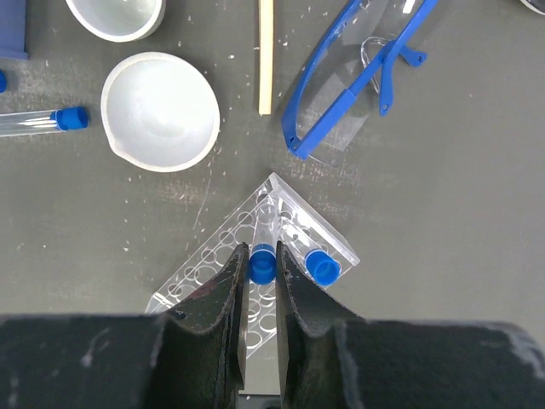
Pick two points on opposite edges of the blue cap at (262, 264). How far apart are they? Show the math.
Actual span ≈ 1.8 cm
Edge pixels: (262, 244), (262, 284)
Apparent span = 284 − 244 = 40 px
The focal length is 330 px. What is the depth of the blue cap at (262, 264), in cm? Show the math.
Distance from the camera = focal length × actual span ÷ apparent span = 330 × 1.8 ÷ 40 = 14.8 cm
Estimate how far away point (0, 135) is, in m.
0.20
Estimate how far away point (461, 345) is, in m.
0.03
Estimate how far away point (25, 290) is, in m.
0.24
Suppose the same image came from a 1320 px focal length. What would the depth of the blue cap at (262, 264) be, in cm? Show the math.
Distance from the camera = focal length × actual span ÷ apparent span = 1320 × 1.8 ÷ 40 = 59.4 cm
